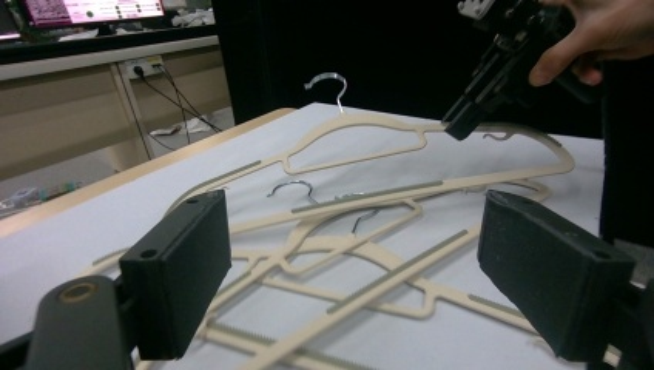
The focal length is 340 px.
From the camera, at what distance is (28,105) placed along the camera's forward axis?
3.893ft

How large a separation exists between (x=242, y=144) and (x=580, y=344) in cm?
50.0

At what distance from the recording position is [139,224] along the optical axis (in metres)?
0.352

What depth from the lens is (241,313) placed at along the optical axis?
24.3cm

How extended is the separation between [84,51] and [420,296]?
5.004ft

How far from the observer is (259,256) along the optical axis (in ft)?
0.968

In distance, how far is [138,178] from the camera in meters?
0.487

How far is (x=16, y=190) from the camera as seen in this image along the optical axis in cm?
166.1

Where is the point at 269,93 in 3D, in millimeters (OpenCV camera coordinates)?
(-227, -366, 1345)

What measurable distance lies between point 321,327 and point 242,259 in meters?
0.102

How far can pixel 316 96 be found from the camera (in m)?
1.257

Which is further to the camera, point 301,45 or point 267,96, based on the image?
point 267,96

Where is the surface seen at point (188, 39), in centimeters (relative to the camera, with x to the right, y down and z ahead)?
(-61.3, -65.1, 149.1)

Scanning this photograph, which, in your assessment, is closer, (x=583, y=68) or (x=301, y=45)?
(x=583, y=68)

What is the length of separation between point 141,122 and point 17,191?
2.652 feet

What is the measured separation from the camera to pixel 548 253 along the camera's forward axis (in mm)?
74

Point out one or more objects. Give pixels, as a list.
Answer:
- hangers [347, 232]

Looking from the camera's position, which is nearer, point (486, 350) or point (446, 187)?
point (486, 350)
